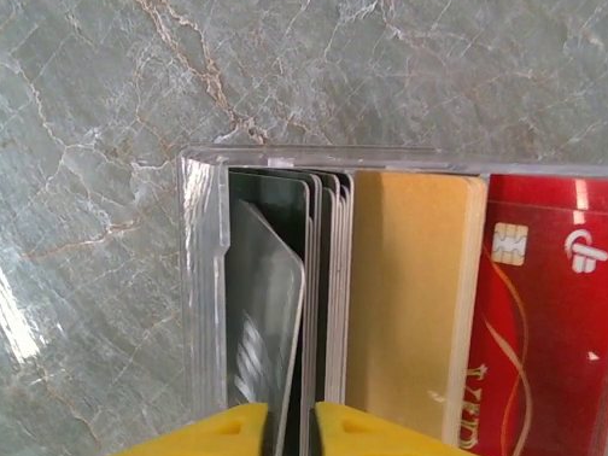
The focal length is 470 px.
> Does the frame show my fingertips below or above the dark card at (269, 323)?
below
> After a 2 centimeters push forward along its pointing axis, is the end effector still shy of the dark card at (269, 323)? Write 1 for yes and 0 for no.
1
